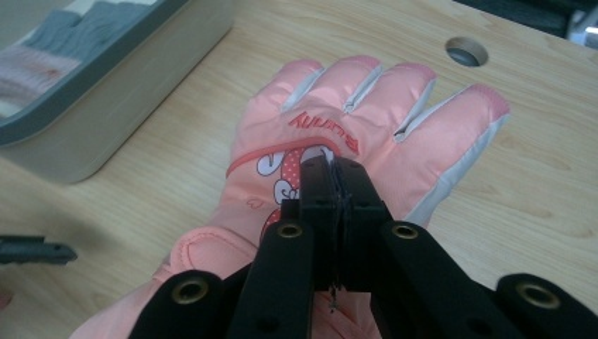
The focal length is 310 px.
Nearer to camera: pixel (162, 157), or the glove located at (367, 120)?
glove located at (367, 120)
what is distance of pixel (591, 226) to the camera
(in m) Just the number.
0.260
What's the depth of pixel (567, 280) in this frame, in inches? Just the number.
9.4
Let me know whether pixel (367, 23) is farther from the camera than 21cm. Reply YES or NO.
YES
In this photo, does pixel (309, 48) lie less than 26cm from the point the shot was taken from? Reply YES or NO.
NO
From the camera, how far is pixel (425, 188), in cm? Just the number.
13.1
